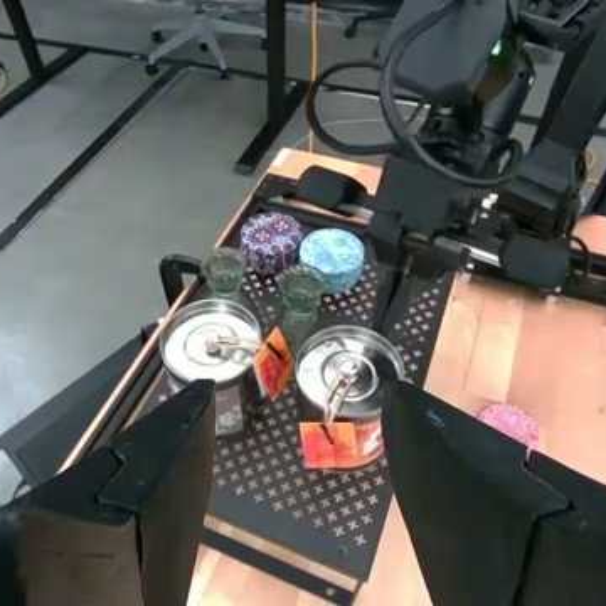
Seen from the wrist camera, the blue holder located at (332,255) is offset from the fingertips by 70 mm to the right.
The Euclidean distance from the gripper fingertips to the purple-speckled holder located at (268,241) is 439 mm.
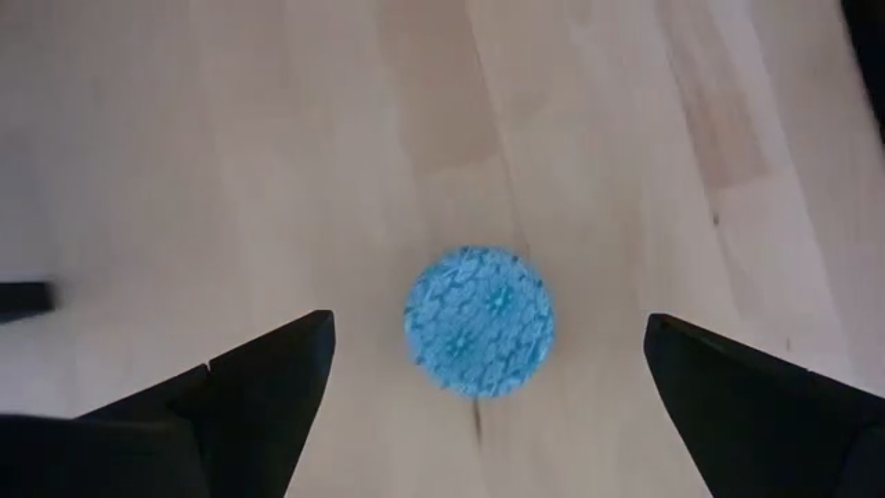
The Euclidean distance from the gripper fingertips to the blue holder located at (479,321) is 72 mm.
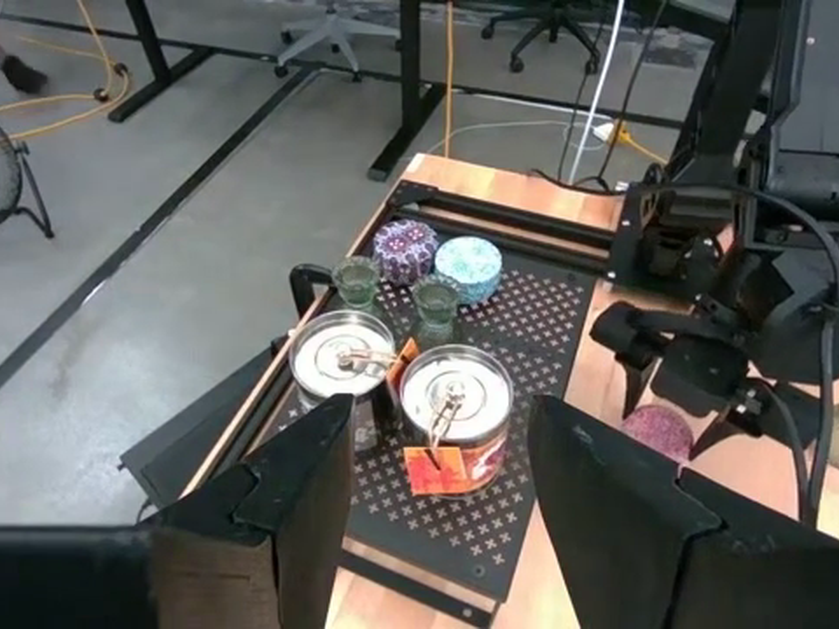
The Euclidean distance from the gripper fingertips to the purple-speckled holder located at (404,248) is 440 mm.
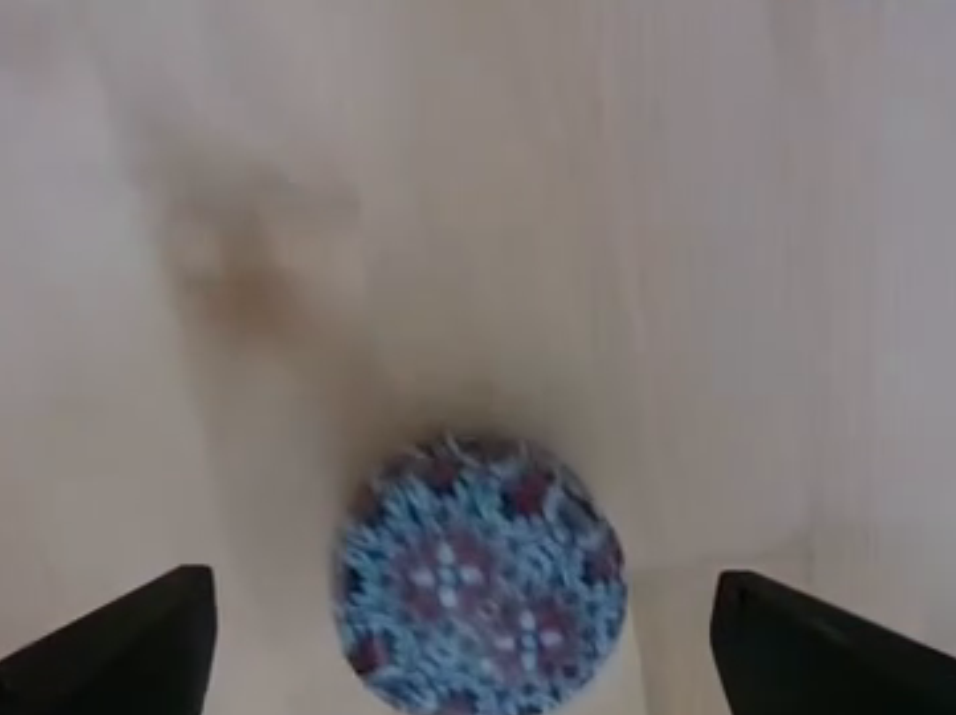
The Euclidean distance from the gripper fingertips to the purple-speckled candle stick holder located at (472,581) is 62 mm.
